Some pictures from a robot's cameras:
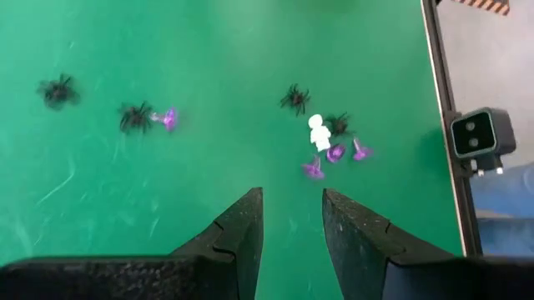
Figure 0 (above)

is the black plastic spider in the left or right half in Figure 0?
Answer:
left
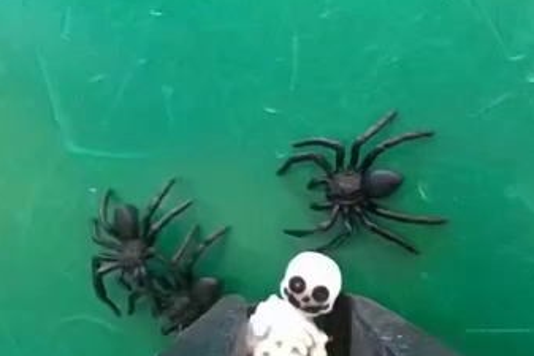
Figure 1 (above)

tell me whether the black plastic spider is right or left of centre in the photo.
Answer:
left
